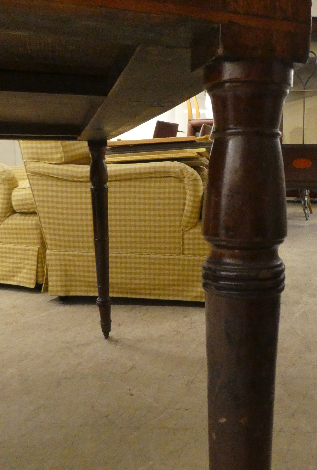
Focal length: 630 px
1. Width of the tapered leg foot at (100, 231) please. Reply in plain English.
My estimate is 0.05 m.
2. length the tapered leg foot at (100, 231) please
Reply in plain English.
Estimated 0.66 m.
